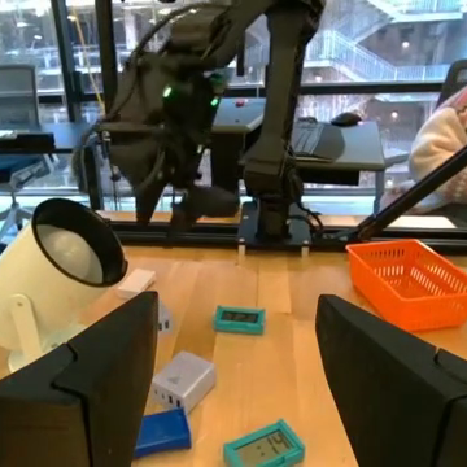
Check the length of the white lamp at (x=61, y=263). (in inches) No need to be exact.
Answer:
about 7 inches
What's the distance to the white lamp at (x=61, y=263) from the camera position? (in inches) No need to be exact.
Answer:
about 16 inches
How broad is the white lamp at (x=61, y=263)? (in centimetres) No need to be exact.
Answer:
about 10 centimetres
